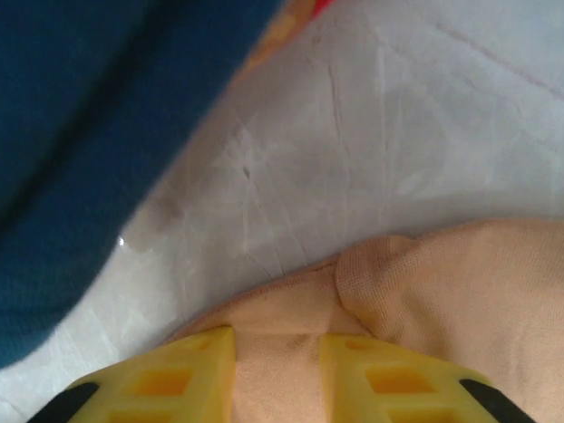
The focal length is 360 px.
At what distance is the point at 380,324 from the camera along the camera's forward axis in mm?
81

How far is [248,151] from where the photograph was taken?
0.253ft

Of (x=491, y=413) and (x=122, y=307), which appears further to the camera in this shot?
(x=122, y=307)

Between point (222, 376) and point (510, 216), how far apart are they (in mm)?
72

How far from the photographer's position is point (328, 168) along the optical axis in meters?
0.078

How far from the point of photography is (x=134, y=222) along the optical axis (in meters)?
0.084

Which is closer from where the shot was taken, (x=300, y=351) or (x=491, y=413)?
(x=491, y=413)

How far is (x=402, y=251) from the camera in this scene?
78 mm

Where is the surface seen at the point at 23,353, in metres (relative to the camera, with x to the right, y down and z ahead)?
(-0.046, 0.025, 0.061)

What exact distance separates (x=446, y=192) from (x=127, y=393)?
0.075m

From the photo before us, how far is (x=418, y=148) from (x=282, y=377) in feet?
0.215

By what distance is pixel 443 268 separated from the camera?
79 mm

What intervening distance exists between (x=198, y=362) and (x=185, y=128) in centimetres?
4.7

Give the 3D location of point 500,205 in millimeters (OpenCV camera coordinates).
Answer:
(48, -1, 79)

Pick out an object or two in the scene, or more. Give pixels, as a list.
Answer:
- navy blue cloth [81,129]

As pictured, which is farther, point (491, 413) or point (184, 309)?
point (184, 309)

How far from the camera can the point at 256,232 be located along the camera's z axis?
0.273ft

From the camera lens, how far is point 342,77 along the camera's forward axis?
0.071m
